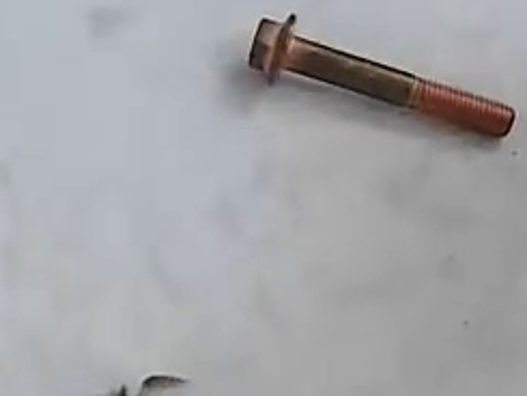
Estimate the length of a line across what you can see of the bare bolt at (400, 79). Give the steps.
True size ≈ 7.1 cm
Endpoints: (252, 38), (515, 111)
Size in the image = √((515 − 252)² + (111 − 38)²) = 273 px
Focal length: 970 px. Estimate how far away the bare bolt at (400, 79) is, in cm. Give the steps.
Depth = focal length × true size / size in the image = 970 × 7.1 / 273 = 25.2 cm
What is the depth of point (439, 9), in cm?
27.9
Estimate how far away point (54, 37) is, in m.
0.268
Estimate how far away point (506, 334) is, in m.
0.225
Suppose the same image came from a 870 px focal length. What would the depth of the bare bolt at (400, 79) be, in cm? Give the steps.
Depth = focal length × true size / size in the image = 870 × 7.1 / 273 = 22.6 cm
